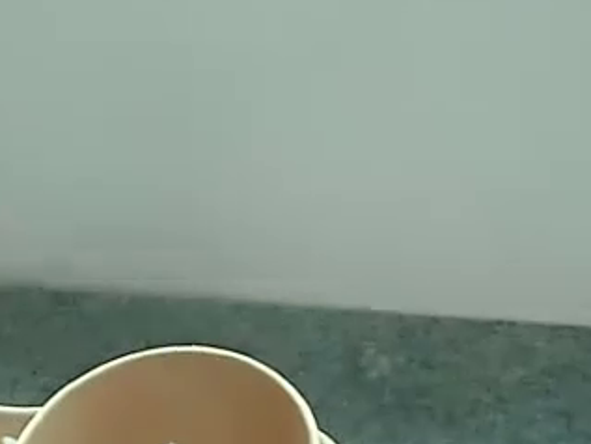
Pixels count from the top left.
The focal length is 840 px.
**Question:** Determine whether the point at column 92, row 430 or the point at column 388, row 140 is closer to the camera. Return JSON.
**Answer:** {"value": "point at column 92, row 430"}

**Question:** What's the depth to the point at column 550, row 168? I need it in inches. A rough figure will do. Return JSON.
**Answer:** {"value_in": 17}

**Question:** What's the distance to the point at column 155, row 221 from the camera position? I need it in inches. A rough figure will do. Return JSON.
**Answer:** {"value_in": 19}

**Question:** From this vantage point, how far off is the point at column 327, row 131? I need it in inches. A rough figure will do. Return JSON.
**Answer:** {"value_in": 17}

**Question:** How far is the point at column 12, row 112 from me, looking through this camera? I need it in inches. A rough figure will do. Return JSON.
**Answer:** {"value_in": 18}

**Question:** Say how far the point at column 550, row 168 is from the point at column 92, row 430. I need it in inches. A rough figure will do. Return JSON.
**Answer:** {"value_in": 11}

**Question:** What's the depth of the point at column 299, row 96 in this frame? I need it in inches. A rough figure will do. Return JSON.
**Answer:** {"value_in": 17}

